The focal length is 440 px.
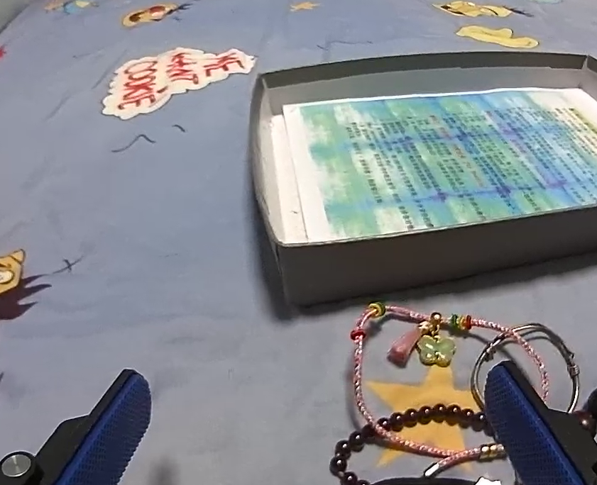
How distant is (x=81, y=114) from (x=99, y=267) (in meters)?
0.213

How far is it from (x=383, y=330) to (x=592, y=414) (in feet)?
0.313

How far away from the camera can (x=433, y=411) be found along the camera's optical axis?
0.150 metres

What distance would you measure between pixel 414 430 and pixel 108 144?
0.952 feet

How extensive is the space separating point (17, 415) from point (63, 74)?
437 millimetres

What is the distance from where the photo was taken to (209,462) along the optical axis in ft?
0.463

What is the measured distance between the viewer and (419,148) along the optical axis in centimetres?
26.9

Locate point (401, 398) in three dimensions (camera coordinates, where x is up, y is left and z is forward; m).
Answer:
(-0.059, -0.039, 0.155)

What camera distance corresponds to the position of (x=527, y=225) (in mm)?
167

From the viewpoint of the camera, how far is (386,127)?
0.293m

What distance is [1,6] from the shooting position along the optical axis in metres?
0.761

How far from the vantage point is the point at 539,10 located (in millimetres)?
551

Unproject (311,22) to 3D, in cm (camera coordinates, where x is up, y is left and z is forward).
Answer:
(27.2, -1.4, 49.1)

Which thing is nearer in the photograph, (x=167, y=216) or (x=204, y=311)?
(x=204, y=311)

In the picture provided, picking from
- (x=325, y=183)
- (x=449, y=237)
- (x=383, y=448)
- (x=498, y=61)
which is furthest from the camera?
(x=498, y=61)

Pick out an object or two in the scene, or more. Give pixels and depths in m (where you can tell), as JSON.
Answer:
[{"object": "pink cord bracelet", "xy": [432, 337]}, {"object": "grey box lid", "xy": [503, 249], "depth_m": 0.176}, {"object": "dark bead bracelet", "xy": [418, 465]}]

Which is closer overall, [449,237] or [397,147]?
[449,237]

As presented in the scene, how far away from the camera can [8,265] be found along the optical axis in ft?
0.750
